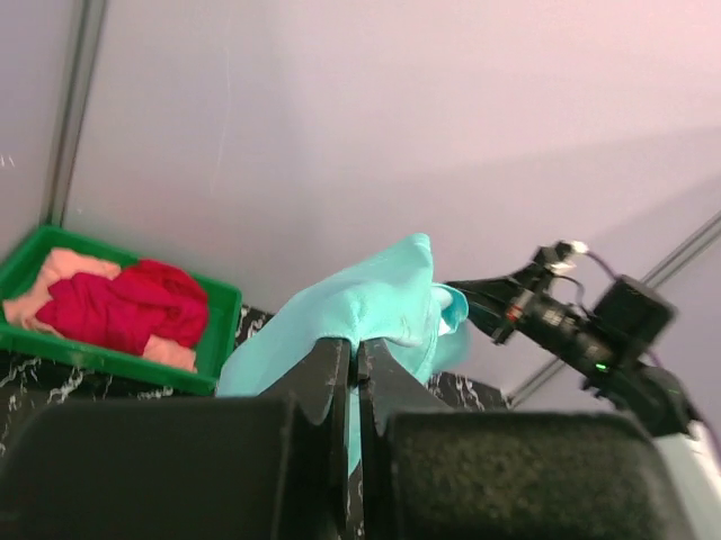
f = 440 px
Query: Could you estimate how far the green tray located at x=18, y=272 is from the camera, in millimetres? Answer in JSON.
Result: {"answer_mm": 689}
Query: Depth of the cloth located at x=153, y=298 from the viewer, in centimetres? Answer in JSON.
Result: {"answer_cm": 78.0}
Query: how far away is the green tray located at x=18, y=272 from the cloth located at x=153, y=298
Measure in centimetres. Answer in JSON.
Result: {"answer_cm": 20.1}
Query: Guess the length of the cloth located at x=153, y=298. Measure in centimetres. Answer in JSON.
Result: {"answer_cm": 27.5}
